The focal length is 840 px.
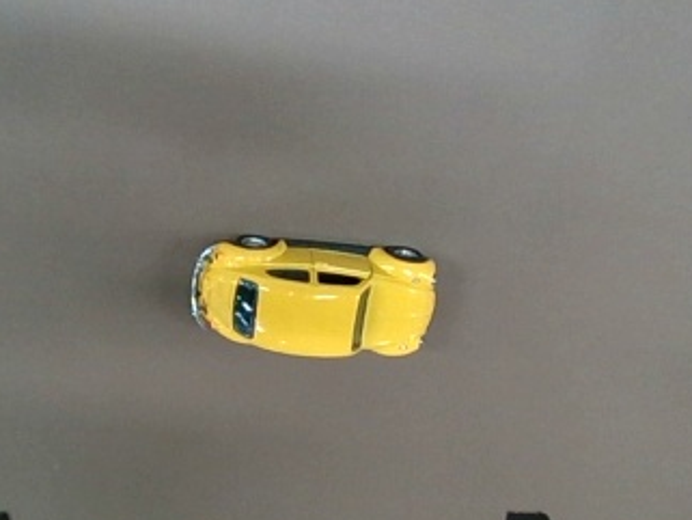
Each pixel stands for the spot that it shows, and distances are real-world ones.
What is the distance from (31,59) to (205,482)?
0.724 ft

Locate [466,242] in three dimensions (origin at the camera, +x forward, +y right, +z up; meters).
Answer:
(0.392, 0.056, 0.008)

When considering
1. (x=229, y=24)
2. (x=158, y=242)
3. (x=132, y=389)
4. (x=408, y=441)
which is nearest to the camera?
(x=229, y=24)

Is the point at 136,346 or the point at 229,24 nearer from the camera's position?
the point at 229,24

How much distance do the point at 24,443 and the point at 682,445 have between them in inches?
13.24

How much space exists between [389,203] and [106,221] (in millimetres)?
126

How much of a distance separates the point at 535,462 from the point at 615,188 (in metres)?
0.151

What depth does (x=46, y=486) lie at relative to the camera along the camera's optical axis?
0.412 metres

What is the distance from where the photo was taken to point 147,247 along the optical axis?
14.65 inches

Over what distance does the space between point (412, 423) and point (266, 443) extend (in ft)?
0.242

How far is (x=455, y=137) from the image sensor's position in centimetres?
37.2

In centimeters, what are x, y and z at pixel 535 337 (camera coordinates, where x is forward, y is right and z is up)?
(41.6, 9.3, -3.8)

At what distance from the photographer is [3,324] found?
0.377m

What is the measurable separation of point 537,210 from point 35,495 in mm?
280

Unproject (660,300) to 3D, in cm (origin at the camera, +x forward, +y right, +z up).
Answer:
(41.7, 15.4, -2.0)

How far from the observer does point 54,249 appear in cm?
36.7

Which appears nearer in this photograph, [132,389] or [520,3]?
[520,3]

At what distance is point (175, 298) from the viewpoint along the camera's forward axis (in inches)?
15.11

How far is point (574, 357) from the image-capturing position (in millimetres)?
423

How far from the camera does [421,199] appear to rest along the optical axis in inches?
14.99

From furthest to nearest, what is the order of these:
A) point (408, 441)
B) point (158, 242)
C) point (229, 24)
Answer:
point (408, 441) > point (158, 242) > point (229, 24)

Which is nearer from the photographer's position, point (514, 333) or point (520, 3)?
point (520, 3)

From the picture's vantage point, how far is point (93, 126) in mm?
348
